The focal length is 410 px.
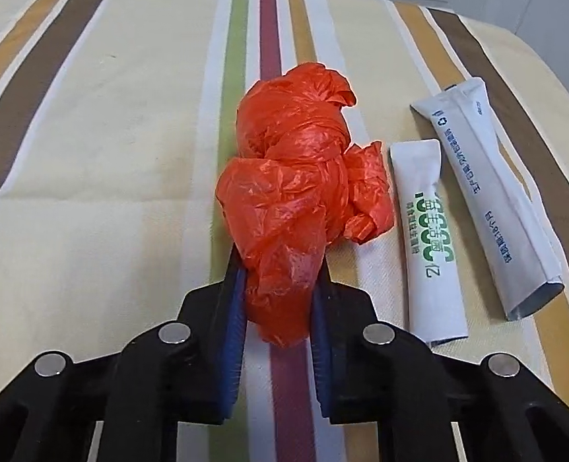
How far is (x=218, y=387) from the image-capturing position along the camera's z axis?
0.074m

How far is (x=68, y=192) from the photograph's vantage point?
0.488 ft

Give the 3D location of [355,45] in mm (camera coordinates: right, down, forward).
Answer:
(45, -115, 233)

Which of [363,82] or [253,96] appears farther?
[363,82]

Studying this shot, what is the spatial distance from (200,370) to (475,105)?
0.559ft

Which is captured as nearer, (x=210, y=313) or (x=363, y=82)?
(x=210, y=313)

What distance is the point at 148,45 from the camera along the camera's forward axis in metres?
0.207

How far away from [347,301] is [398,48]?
20.4 centimetres

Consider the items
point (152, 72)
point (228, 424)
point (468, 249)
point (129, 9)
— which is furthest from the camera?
point (129, 9)

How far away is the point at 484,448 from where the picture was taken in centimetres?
6.1

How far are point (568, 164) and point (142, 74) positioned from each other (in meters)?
0.250

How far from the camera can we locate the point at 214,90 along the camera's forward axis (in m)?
0.192

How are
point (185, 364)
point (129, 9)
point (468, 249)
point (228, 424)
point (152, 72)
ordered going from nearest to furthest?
point (185, 364) < point (228, 424) < point (468, 249) < point (152, 72) < point (129, 9)

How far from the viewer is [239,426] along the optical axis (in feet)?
0.375

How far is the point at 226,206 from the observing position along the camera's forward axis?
0.110 meters

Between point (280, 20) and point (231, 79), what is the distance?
0.075 metres

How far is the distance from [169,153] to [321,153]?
0.081 metres

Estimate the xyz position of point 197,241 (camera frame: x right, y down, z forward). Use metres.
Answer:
(-0.031, 0.004, 0.146)

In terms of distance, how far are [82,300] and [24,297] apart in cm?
2.3

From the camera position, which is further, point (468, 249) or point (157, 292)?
point (468, 249)

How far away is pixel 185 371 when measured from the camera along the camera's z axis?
0.252ft

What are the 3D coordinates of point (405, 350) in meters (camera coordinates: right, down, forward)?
(0.024, 0.025, 0.077)

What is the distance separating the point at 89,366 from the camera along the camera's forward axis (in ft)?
0.251
